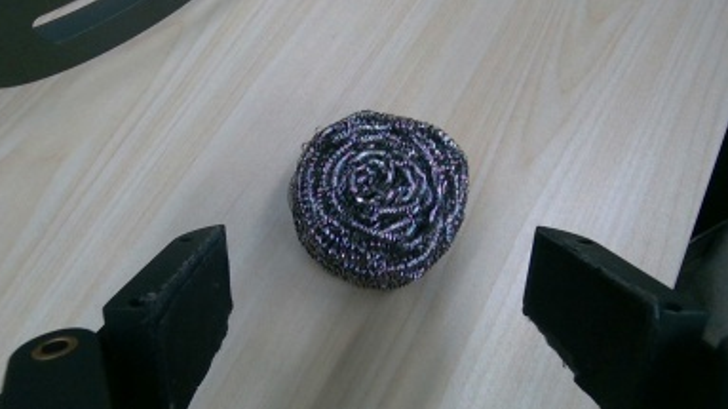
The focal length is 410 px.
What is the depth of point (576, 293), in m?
0.082
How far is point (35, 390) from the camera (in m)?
0.055
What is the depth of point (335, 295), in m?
0.154
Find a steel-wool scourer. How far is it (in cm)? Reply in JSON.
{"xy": [379, 198], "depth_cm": 12.2}
